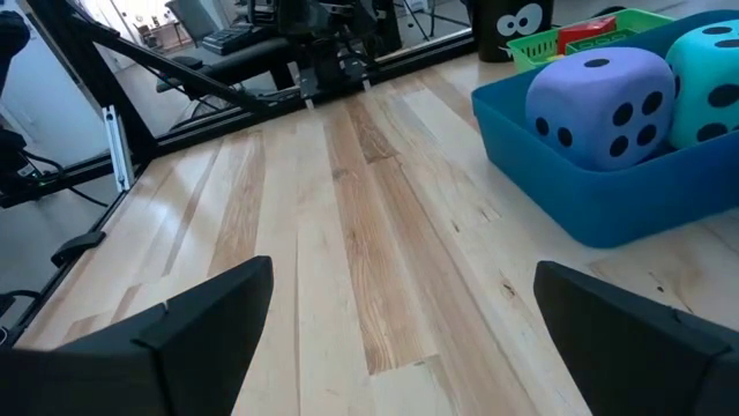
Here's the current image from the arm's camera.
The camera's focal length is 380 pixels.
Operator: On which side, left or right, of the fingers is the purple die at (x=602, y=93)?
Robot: Right.
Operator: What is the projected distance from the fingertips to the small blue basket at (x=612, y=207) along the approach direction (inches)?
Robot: ~4.6 inches.
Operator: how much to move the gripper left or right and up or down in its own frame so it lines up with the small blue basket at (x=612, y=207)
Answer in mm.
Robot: Right 137 millimeters; down 22 millimeters.
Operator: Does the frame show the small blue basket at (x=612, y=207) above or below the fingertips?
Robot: Above.
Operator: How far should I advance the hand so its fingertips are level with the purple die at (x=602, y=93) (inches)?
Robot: ~7.1 inches.
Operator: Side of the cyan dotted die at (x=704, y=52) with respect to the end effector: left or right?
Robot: Right.
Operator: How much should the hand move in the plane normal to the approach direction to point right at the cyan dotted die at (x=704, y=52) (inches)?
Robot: Right 8.8 inches; up 2.6 inches.
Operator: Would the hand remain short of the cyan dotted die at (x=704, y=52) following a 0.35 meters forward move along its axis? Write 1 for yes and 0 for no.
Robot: 0
